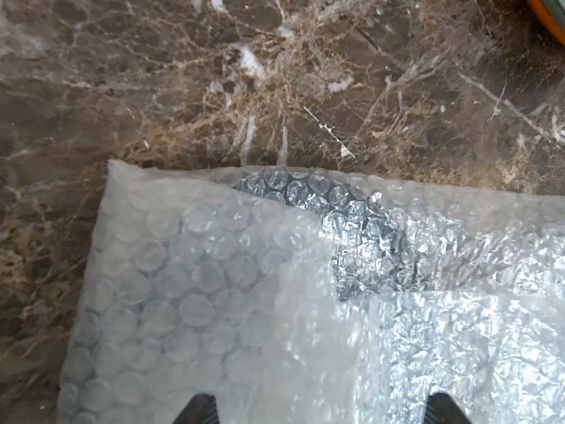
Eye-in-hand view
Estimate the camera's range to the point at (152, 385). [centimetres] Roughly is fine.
12 cm.
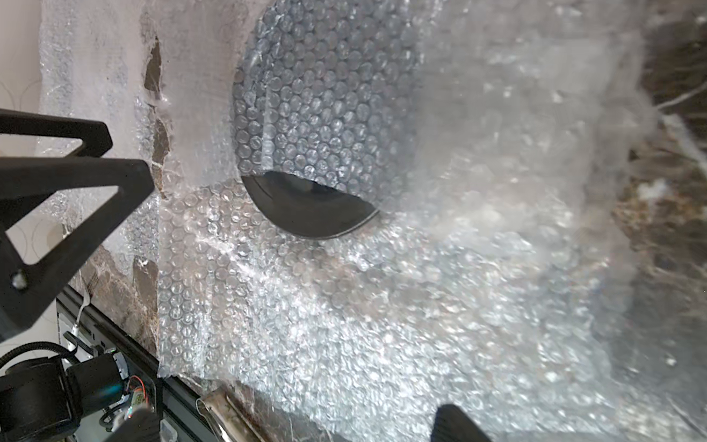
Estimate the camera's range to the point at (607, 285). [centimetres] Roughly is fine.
17 cm.
